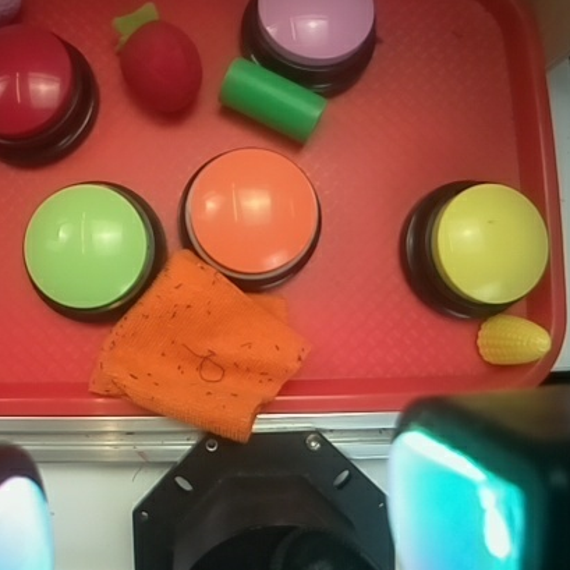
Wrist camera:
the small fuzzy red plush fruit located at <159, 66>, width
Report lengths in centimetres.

Around 5 cm, I'd say.

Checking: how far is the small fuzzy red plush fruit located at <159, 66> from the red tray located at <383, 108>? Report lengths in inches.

6 in

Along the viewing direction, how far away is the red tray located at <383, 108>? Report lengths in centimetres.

The red tray located at <383, 108> sits about 30 cm away.

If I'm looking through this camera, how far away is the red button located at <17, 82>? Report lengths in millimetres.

262 mm.

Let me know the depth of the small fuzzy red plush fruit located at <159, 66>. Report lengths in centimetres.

Looks like 26 cm.

